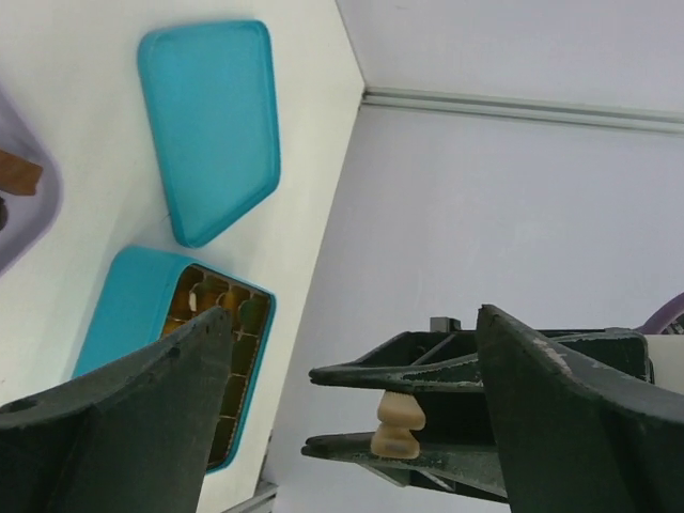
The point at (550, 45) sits 667 mm from the camera.
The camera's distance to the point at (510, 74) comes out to 751 mm.
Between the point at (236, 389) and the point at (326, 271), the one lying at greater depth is the point at (326, 271).
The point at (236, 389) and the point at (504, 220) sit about 532 mm from each other.
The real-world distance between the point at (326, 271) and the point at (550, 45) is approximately 509 mm.
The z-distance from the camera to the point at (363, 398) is 767 mm.
